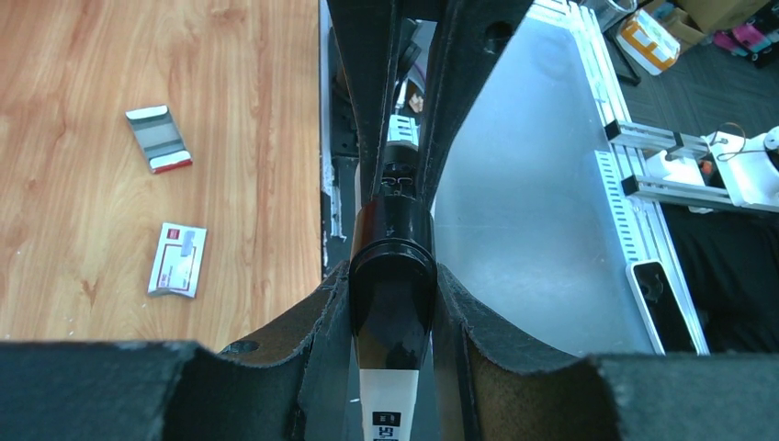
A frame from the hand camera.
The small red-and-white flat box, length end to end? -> 64mm
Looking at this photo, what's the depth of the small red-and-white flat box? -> 365mm
